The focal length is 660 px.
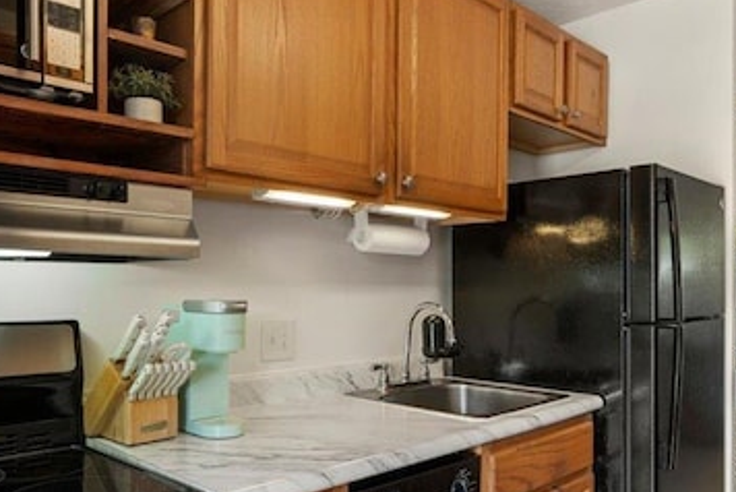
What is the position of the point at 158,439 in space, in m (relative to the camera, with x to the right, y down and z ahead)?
(-0.49, 0.45, 1.48)

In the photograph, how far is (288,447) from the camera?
145cm

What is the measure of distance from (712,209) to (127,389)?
6.86 feet

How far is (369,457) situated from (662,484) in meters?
1.20

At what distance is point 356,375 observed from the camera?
2245mm

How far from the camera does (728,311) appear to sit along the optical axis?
2.63m

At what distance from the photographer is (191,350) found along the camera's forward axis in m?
1.55

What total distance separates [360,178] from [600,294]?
897 mm

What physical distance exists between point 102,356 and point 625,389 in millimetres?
1559

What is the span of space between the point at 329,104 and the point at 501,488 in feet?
3.60

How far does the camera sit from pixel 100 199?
1275 mm

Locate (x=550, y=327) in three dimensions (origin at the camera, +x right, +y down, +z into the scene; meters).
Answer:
(0.61, 0.28, 2.25)

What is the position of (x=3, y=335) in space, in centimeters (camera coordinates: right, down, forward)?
(-80, 20, 139)

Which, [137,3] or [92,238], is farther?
[137,3]

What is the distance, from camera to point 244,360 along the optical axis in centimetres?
194

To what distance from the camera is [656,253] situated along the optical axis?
2060mm

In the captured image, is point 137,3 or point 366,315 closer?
point 137,3

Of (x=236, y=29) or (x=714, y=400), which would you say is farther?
(x=714, y=400)

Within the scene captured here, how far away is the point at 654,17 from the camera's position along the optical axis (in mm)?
2753

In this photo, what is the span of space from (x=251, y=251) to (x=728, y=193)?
1.84m

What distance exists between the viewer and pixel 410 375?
8.00 ft

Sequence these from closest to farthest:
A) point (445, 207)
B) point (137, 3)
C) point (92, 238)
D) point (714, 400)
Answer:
point (92, 238) → point (137, 3) → point (445, 207) → point (714, 400)

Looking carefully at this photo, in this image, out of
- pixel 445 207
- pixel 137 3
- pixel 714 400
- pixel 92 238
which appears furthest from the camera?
pixel 714 400
